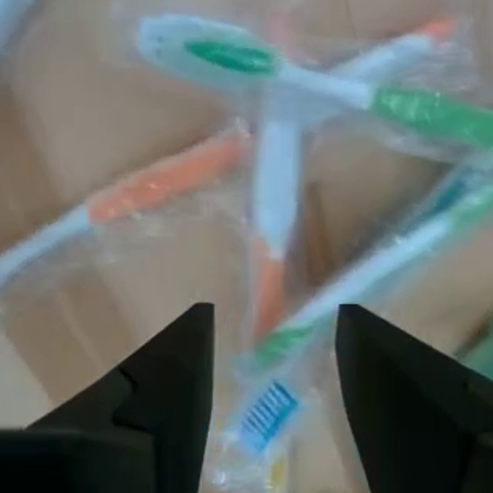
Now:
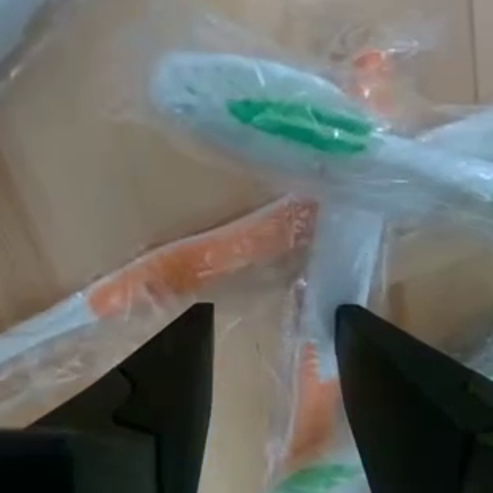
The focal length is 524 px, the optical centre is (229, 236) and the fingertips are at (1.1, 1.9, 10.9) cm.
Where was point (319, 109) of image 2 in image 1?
[243, 47]
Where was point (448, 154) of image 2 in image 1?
[335, 77]
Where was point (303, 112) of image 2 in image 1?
[233, 49]
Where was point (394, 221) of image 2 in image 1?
[305, 132]
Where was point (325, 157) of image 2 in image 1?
[252, 80]
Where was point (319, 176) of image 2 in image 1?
[250, 96]
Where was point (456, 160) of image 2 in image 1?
[341, 81]
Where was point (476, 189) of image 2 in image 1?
[356, 101]
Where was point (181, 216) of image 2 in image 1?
[153, 141]
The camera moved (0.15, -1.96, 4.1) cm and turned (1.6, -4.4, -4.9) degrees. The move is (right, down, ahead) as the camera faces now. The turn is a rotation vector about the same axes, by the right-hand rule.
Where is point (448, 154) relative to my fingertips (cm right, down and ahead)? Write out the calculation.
Same point in image 1: (335, 77)
Lens distortion: small
Without the rotation = (335, 77) rotated by (-1.6, 4.4, 4.9) degrees = (389, 101)
Shift in x = 389 - 448 = -59 px
Pixels from centre = 389 - 229 = 160 px
Depth = (focal length * move right - pixels from centre * move ahead) / shift = (524 * 0.15 - 160 * 4.1) / (-59) = (78.6 - 656) / (-59) = -577.4 / (-59) = 9.8 cm
Right of the camera = (x - centre x) * depth / focal length = (448 - 229) * 9.8 / 524 = 4.1 cm
Down from the camera = (y - centre y) * depth / focal length = (154 - 236) * 9.8 / 524 = -1.5 cm
Offset = (right, down, depth) - fingertips = (4.1, -1.5, 9.8) - (1.1, 1.9, 10.9) = (3.0, -3.4, -1.1) cm
If I closed now, would that point be between the fingertips? no
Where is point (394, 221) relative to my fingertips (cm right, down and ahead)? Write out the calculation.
Same point in image 1: (305, 132)
Lens distortion: small
Without the rotation = (305, 132) rotated by (-1.6, 4.4, 4.9) degrees = (354, 154)
Shift in y = 154 - 221 = -67 px
Pixels from centre = 154 - 236 = -82 px
Depth = (focal length * move down - pixels from centre * move ahead) / shift = (524 * (-1.96) - (-82) * 4.1) / (-67) = (-1027.04 - (-336.2)) / (-67) = -690.84 / (-67) = 10.3 cm
Right of the camera = (x - centre x) * depth / focal length = (394 - 229) * 10.3 / 524 = 3.2 cm
Down from the camera = (y - centre y) * depth / focal length = (221 - 236) * 10.3 / 524 = -0.3 cm
Offset = (right, down, depth) - fingertips = (3.2, -0.3, 10.3) - (1.1, 1.9, 10.9) = (2.1, -2.2, -0.6) cm
If I closed now, would that point be between the fingertips? no
